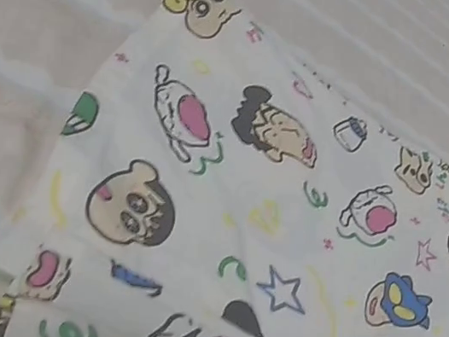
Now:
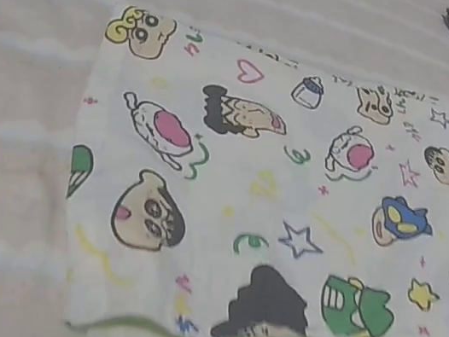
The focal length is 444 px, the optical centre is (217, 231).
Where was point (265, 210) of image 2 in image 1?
[257, 245]
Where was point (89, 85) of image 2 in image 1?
[125, 43]
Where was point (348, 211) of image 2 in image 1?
[347, 275]
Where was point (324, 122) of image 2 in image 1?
[356, 170]
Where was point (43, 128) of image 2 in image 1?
[50, 80]
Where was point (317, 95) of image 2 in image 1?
[358, 139]
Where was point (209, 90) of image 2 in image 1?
[250, 92]
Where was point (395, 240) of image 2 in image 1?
[387, 323]
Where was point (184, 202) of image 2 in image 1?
[179, 199]
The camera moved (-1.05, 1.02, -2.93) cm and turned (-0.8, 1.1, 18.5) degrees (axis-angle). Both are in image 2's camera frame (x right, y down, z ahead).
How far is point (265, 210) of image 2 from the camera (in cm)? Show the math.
Match in image 1: (257, 245)
Lens distortion: small
Without the rotation = (257, 245) rotated by (0.8, -1.1, -18.5) degrees = (250, 227)
Disparity in y = 227 - 210 = 17 px
Pixels from centre = 227 - 231 = -4 px
Depth = (focal length · move down - pixels from centre · move ahead) / disparity = (444 · 1.02 - (-4) · (-2.93)) / 17 = (452.88 - 11.72) / 17 = 441.16 / 17 = 26.0 cm
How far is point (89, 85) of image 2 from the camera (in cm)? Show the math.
Match in image 1: (125, 43)
Lens distortion: too large to triangulate
Estimated depth ≈ 25.9 cm
